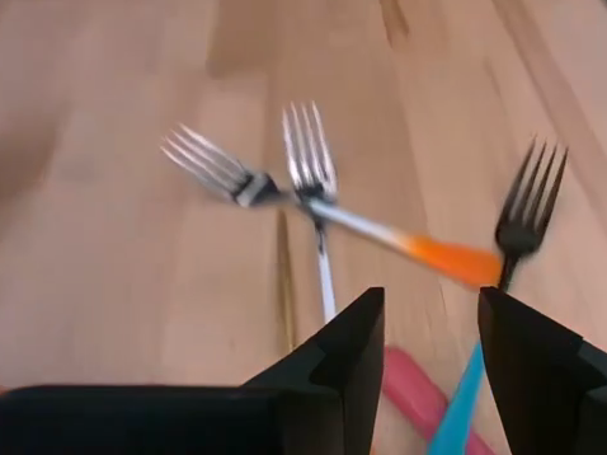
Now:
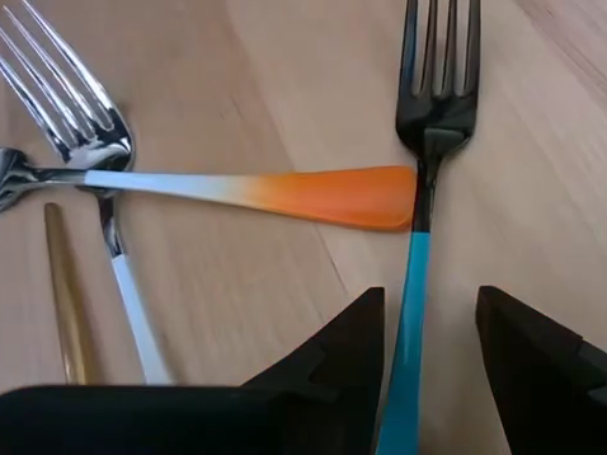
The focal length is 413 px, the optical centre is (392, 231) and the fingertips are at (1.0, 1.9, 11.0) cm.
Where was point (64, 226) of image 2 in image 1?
[286, 227]
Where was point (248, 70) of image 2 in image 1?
[414, 168]
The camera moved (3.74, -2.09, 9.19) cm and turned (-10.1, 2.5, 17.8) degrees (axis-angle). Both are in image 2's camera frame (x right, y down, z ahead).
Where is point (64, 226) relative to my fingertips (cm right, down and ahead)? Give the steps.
Same point in image 1: (286, 227)
Lens distortion: small
With the camera's turn undone = (286, 227) rotated by (10.1, -2.5, -17.8) degrees = (258, 191)
Disparity in x = 258 - 64 = 194 px
Pixels from centre = 258 - 392 = -134 px
Depth = (focal length · move right - pixels from centre · move ahead) / disparity = (413 · 3.74 - (-134) · 9.19) / 194 = (1544.62 - (-1231.46)) / 194 = 2776.08 / 194 = 14.3 cm
Right of the camera = (x - centre x) · depth / focal length = (64 - 392) · 14.3 / 413 = -11.4 cm
Down from the camera = (y - centre y) · depth / focal length = (226 - 231) · 14.3 / 413 = -0.2 cm
From the fingertips = (right, down, depth) - fingertips = (-11.4, -0.2, 14.3) - (1.0, 1.9, 11.0) = (-12.4, -2.1, 3.3) cm
Would the fingertips close on that exact spot? no
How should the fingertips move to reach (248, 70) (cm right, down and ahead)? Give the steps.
Same point in image 1: (414, 168)
Lens distortion: small
With the camera's turn undone = (414, 168) rotated by (10.1, -2.5, -17.8) degrees = (364, 91)
Disparity in x = 364 - 248 = 116 px
Pixels from centre = 364 - 392 = -28 px
Depth = (focal length · move right - pixels from centre · move ahead) / disparity = (413 · 3.74 - (-28) · 9.19) / 116 = (1544.62 - (-257.32)) / 116 = 1801.94 / 116 = 15.5 cm
Right of the camera = (x - centre x) · depth / focal length = (248 - 392) · 15.5 / 413 = -5.4 cm
Down from the camera = (y - centre y) · depth / focal length = (70 - 231) · 15.5 / 413 = -6.0 cm
From the fingertips = (right, down, depth) - fingertips = (-5.4, -6.0, 15.5) - (1.0, 1.9, 11.0) = (-6.4, -7.9, 4.5) cm
Would the fingertips close on that exact spot? no
